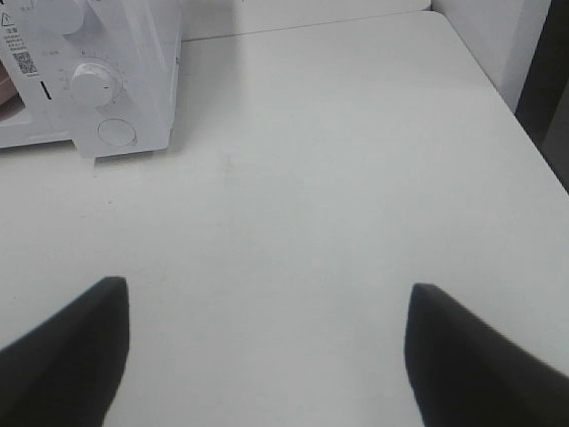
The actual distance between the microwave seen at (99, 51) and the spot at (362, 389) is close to 340 millimetres.
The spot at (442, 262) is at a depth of 426 millimetres.
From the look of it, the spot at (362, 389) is 364 millimetres from the camera.
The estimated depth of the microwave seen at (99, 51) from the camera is 421 millimetres.
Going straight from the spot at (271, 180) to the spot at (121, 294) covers 390 millimetres.
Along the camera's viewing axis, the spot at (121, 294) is 113 millimetres out.
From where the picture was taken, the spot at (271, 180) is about 500 millimetres away.
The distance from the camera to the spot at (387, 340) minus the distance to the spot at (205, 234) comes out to -77 millimetres.
